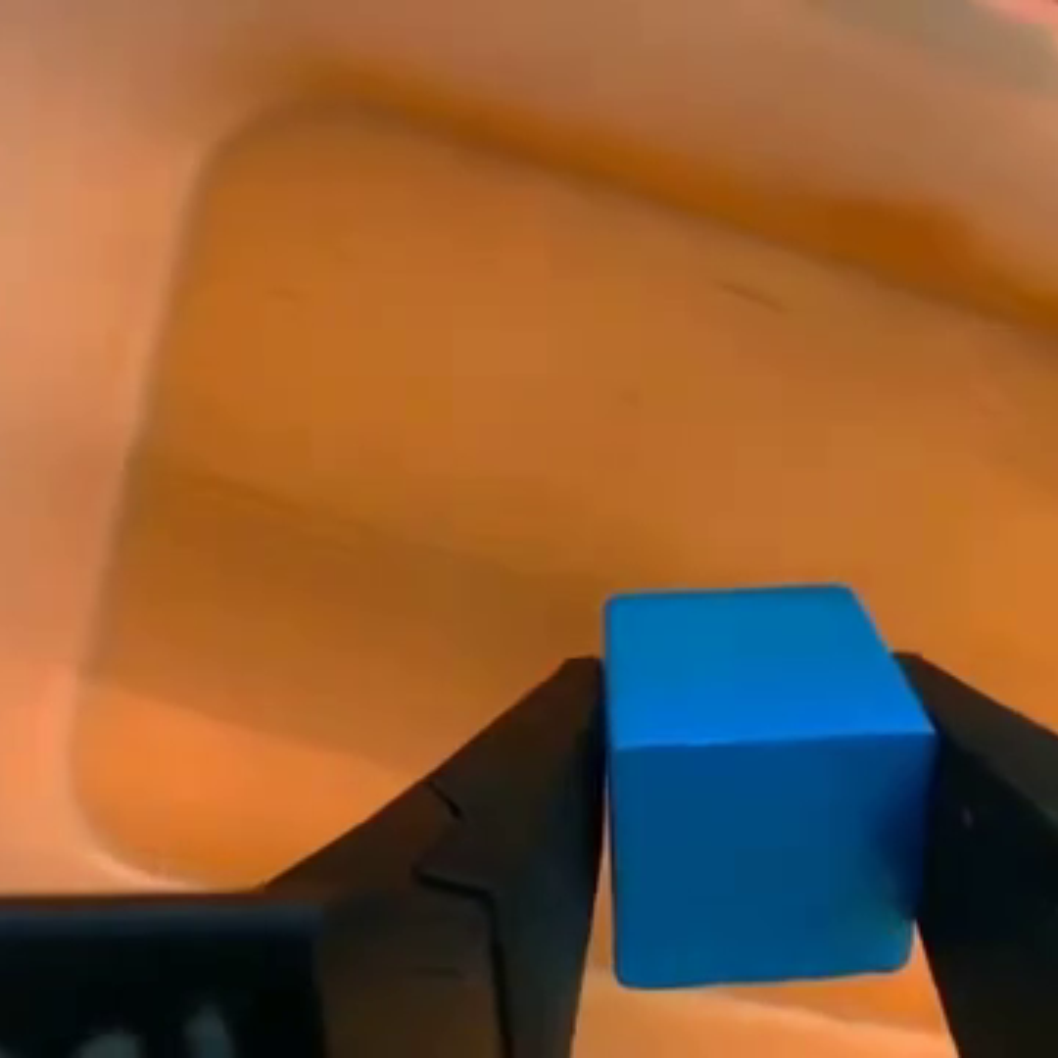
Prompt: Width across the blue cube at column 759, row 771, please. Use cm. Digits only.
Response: 2.9

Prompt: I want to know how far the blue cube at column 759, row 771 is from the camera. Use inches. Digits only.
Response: 3.3

